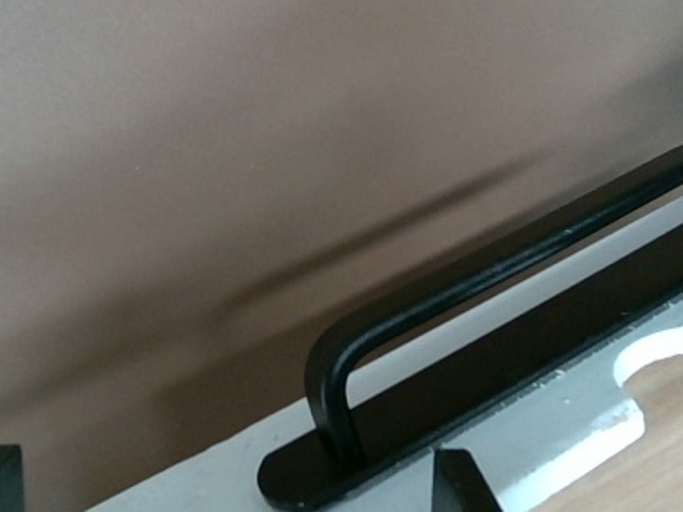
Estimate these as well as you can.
is point (x=674, y=293) nearer to camera compared to point (x=17, y=238)
True or false?
true
is the handle at (x=523, y=248) nearer to camera compared to point (x=363, y=180)
True or false?
true
is point (x=236, y=300) nearer to camera compared to point (x=83, y=160)
True or false?
false
